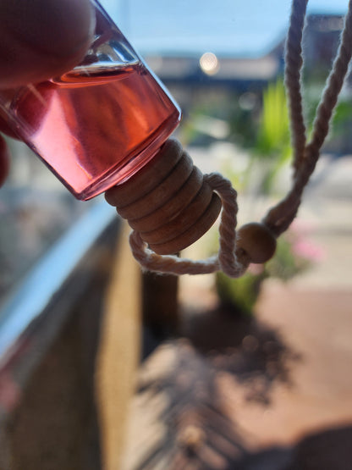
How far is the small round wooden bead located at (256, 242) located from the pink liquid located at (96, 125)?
1.7in
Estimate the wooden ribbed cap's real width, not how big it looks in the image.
0.7in
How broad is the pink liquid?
0.8in
